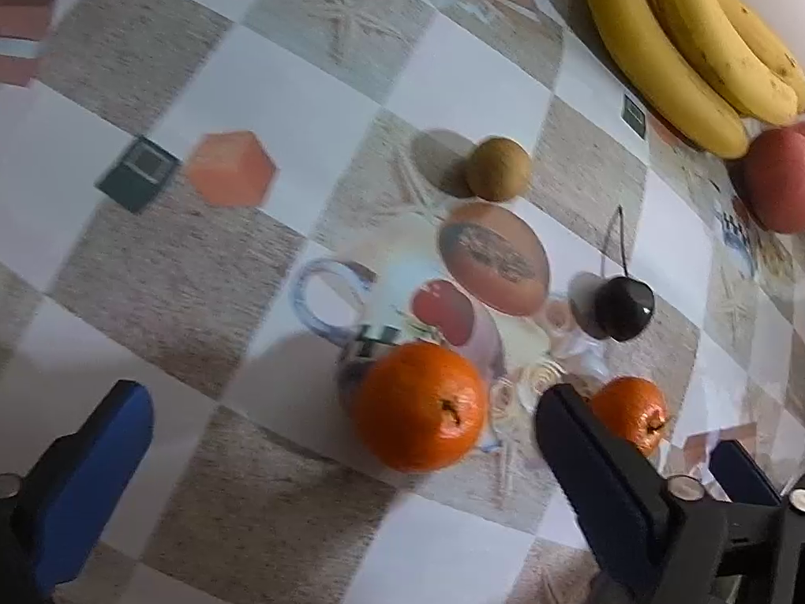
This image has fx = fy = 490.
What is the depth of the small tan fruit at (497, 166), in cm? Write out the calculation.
Real size ≈ 2.4 cm
Endpoints: (497, 136), (497, 201)
Apparent size = 201 − 136 = 65 px
Distance from the camera = focal length × real size ÷ apparent size = 490 × 2.4 ÷ 65 = 18.1 cm
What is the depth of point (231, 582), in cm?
12.7
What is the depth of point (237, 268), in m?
0.155
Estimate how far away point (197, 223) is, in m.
0.155
